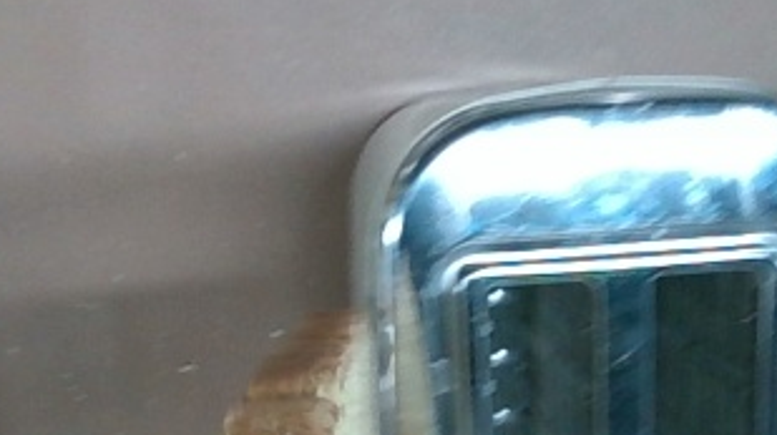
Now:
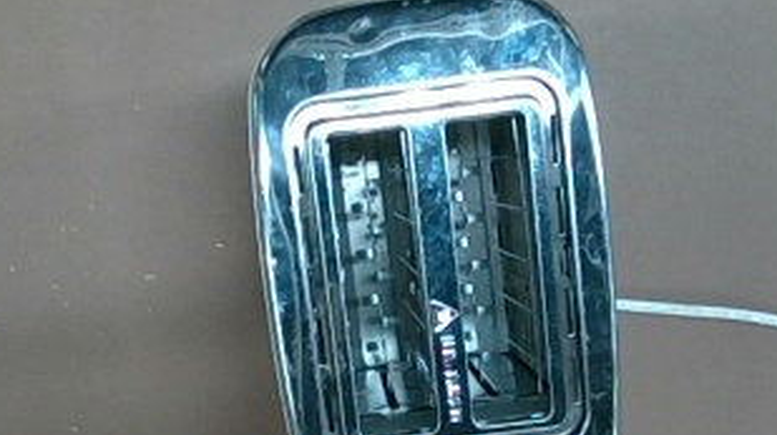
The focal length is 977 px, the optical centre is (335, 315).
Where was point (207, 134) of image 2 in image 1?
[270, 195]
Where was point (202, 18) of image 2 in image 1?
[272, 47]
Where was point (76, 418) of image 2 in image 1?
out of view
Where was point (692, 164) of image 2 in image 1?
out of view
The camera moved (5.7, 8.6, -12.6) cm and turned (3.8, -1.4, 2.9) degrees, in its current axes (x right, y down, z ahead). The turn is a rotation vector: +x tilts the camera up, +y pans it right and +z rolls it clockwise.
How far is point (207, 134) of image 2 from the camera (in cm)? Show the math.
In image 1: (270, 195)
Lens distortion: small
With the camera's turn undone = (270, 195) rotated by (-3.8, 1.4, -2.9) degrees = (290, 263)
Disparity in y = 263 - 134 = 129 px
Pixels from centre = 263 - 315 = -52 px
Depth = (focal length · move down - pixels from centre · move ahead) / disparity = (977 · 8.6 - (-52) · (-12.6)) / 129 = (8402.2 - 655.2) / 129 = 7747 / 129 = 60.1 cm
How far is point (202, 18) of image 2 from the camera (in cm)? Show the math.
In image 1: (272, 47)
Lens distortion: small
With the camera's turn undone = (272, 47) rotated by (-3.8, 1.4, -2.9) degrees = (285, 119)
Disparity in y = 119 - 18 = 101 px
Pixels from centre = 119 - 315 = -196 px
Depth = (focal length · move down - pixels from centre · move ahead) / disparity = (977 · 8.6 - (-196) · (-12.6)) / 101 = (8402.2 - 2469.6) / 101 = 5932.6 / 101 = 58.7 cm
